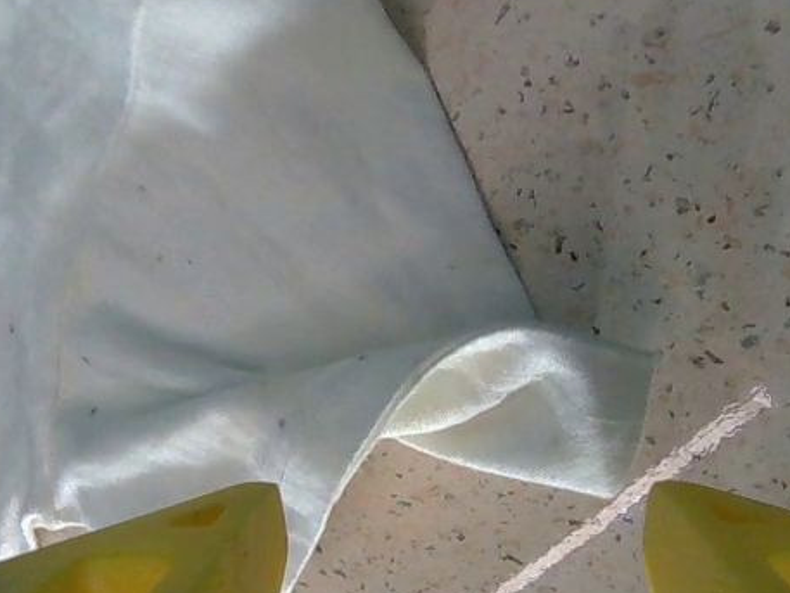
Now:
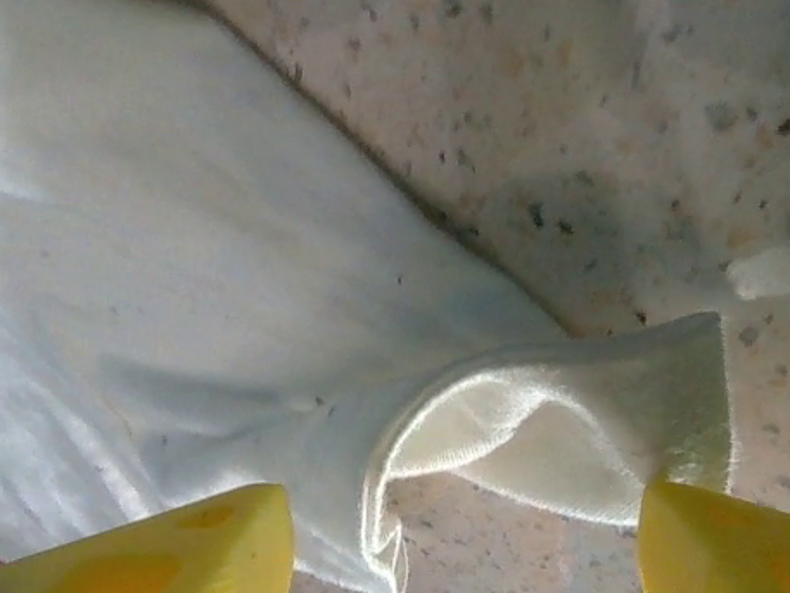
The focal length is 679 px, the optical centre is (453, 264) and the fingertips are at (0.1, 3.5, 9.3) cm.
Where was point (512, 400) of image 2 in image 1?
[522, 363]
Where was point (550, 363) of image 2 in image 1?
[565, 334]
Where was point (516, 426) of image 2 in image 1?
[511, 390]
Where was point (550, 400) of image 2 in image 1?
[549, 369]
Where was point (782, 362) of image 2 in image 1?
[671, 381]
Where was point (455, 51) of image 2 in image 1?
[558, 131]
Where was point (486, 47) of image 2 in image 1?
[576, 134]
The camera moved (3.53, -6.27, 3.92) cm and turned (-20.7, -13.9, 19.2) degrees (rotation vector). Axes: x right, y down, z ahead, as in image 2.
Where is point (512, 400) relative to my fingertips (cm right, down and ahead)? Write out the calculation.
Same point in image 1: (522, 363)
Lens distortion: small
With the camera's turn undone = (522, 363) rotated by (20.7, 13.9, -19.2) degrees = (687, 56)
Parallax in y = 56 − 400 = -344 px
Pixels from centre = 56 − 264 = -208 px
Depth = (focal length × move down − pixels from centre × move ahead) / parallax = (679 × (-6.27) − (-208) × 3.92) / (-344) = (-4257.33 − (-815.36)) / (-344) = -3441.97 / (-344) = 10.0 cm
Right of the camera = (x − centre x) × depth / focal length = (512 − 453) × 10.0 / 679 = 0.9 cm
Down from the camera = (y − centre y) × depth / focal length = (400 − 264) × 10.0 / 679 = 2.0 cm
Offset = (right, down, depth) − fingertips = (0.9, 2.0, 10.0) − (0.1, 3.5, 9.3) = (0.8, -1.5, 0.7) cm
Between the fingers? maybe
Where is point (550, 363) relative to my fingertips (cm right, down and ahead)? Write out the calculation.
Same point in image 1: (565, 334)
Lens distortion: small
With the camera's turn undone = (565, 334) rotated by (20.7, 13.9, -19.2) degrees = (727, 7)
Parallax in y = 7 − 363 = -356 px
Pixels from centre = 7 − 264 = -257 px
Depth = (focal length × move down − pixels from centre × move ahead) / parallax = (679 × (-6.27) − (-257) × 3.92) / (-356) = (-4257.33 − (-1007.44)) / (-356) = -3249.89 / (-356) = 9.1 cm
Right of the camera = (x − centre x) × depth / focal length = (550 − 453) × 9.1 / 679 = 1.3 cm
Down from the camera = (y − centre y) × depth / focal length = (363 − 264) × 9.1 / 679 = 1.3 cm
Offset = (right, down, depth) − fingertips = (1.3, 1.3, 9.1) − (0.1, 3.5, 9.3) = (1.2, -2.2, -0.2) cm
Between the fingers? no
